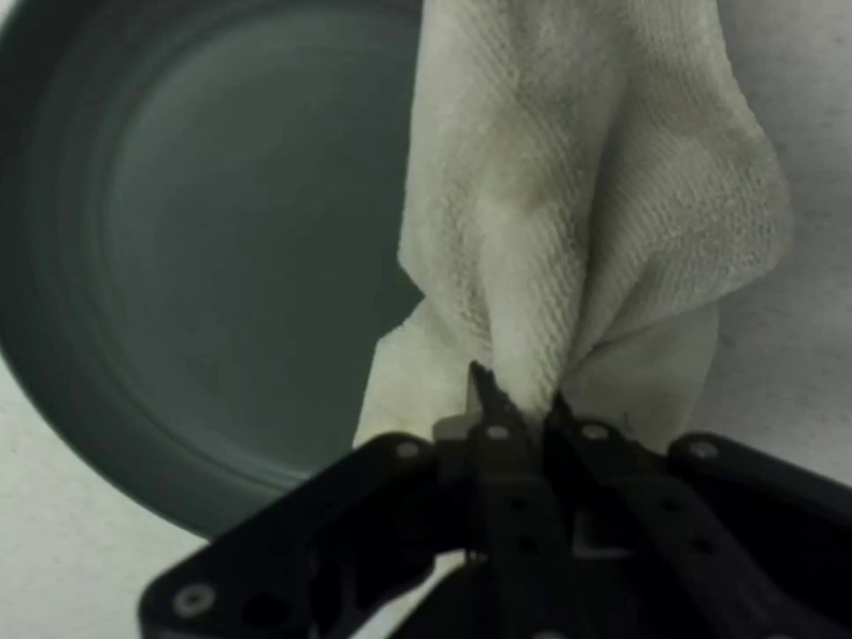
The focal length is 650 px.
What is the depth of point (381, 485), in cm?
10.9
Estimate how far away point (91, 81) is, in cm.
21.1
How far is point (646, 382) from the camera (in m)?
0.170
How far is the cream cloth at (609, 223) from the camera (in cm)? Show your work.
Actual size ≈ 9.3 cm
Endpoints: (402, 221), (791, 226)
Size in pixels = √((791 − 402)² + (226 − 221)²) = 389 px
Depth = focal length × actual size ÷ size in pixels = 650 × 9.3 ÷ 389 = 15.5 cm
